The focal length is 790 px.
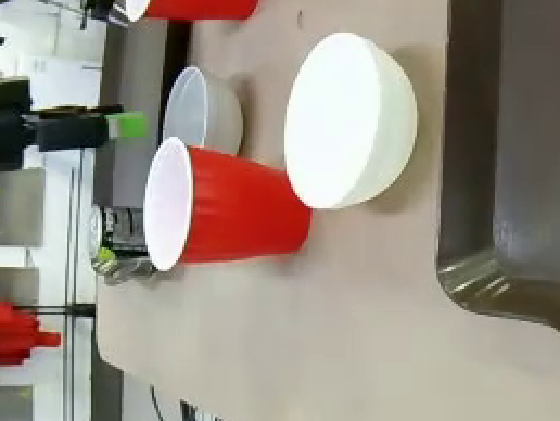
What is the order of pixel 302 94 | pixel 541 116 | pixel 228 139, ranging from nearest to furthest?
pixel 541 116 < pixel 302 94 < pixel 228 139

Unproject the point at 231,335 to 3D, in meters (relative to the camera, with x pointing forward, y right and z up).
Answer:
(0.730, -0.047, -0.115)

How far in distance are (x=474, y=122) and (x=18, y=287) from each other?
161.04 inches

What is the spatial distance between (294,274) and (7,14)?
3.75m

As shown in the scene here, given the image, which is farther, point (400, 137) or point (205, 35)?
point (205, 35)

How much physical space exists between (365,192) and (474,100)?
0.300 feet

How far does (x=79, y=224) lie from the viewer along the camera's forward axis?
14.111ft

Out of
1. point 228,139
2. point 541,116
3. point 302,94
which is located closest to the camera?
point 541,116

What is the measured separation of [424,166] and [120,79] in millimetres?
687

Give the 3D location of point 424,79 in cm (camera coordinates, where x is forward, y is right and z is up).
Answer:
(49.0, 8.9, 8.4)

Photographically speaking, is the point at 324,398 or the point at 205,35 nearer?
the point at 324,398

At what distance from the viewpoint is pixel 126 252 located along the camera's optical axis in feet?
2.47

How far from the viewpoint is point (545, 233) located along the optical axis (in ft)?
1.27

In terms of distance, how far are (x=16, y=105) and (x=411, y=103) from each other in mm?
390

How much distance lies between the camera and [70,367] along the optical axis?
4.37 m

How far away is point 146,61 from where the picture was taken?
97.0 cm

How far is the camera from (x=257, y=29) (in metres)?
0.73

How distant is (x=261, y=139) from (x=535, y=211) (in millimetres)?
348

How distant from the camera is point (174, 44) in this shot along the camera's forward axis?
0.89 metres

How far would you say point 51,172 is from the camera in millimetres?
4156

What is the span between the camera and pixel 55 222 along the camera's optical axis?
4.21m

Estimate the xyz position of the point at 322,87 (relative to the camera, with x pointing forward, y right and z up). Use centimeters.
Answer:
(51.5, 2.6, 8.1)
